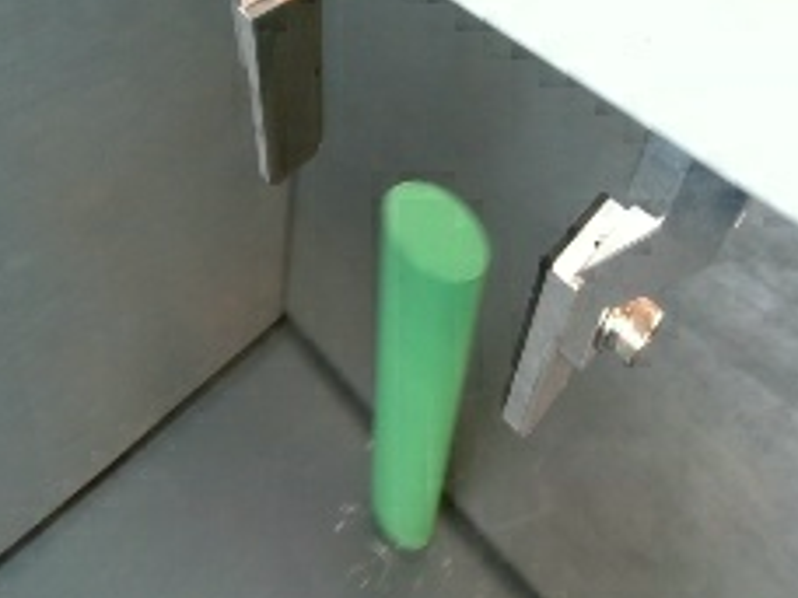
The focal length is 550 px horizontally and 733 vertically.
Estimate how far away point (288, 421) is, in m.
0.332
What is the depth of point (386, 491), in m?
0.268
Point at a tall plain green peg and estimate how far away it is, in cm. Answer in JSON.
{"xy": [425, 358], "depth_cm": 20.2}
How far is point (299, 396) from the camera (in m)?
0.341
